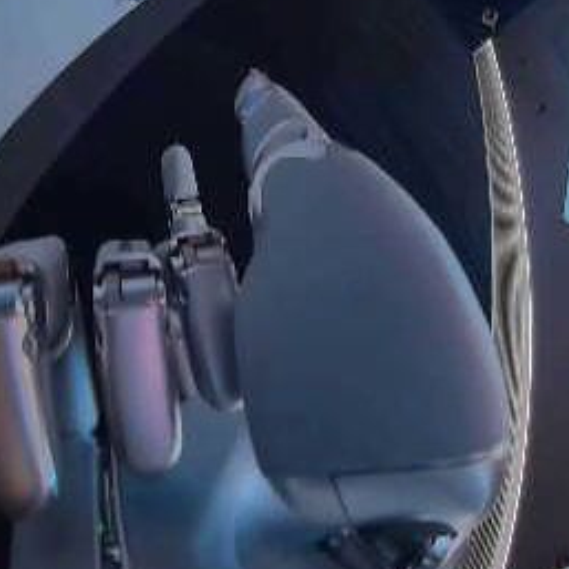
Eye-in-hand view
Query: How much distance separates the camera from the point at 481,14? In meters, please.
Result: It's roughly 1.861 m from the lens.
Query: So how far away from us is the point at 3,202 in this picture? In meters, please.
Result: Around 0.219 m.
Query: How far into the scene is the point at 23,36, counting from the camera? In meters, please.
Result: 0.124 m from the camera.
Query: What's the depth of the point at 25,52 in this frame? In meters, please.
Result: 0.136 m.
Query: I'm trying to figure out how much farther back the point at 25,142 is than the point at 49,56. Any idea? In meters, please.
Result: Depth difference is 0.045 m.
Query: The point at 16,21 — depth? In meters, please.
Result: 0.111 m or so.
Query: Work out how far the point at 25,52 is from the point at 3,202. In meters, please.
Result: Estimated: 0.149 m.
